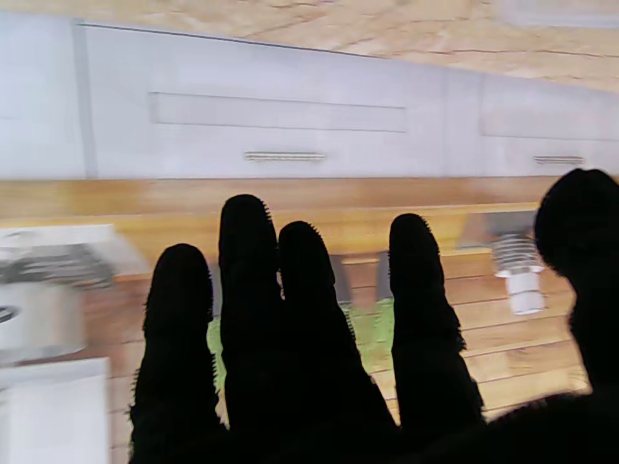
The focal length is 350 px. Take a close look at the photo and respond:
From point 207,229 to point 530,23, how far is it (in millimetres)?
338

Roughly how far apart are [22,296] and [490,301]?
1.452 ft

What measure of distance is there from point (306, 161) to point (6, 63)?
256 mm

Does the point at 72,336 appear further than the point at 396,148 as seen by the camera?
No

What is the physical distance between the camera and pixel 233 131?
34.3 cm

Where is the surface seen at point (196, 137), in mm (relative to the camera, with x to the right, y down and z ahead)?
(-103, -88, 337)

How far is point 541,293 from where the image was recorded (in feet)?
1.276

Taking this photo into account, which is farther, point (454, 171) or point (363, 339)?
point (454, 171)

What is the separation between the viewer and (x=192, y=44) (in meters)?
0.326

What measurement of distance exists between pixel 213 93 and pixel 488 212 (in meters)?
0.320

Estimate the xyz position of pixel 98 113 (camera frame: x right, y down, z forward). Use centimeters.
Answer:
(-18.0, -10.2, 31.8)

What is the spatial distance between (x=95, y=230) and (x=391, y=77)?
32.3cm

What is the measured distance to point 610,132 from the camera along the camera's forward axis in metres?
0.440

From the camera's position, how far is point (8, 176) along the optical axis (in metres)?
0.307

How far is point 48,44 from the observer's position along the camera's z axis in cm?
30.4

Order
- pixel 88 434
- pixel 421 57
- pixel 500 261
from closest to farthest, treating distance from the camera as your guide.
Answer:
pixel 88 434, pixel 421 57, pixel 500 261

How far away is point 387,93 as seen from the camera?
0.372 m

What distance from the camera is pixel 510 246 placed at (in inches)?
15.25

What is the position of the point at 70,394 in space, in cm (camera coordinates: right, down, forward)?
(-19.8, 13.6, 31.0)

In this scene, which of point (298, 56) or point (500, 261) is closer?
point (298, 56)

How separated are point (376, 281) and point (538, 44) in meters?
0.277

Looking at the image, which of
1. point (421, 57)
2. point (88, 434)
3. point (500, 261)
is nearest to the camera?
point (88, 434)

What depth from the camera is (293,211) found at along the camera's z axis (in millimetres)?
357
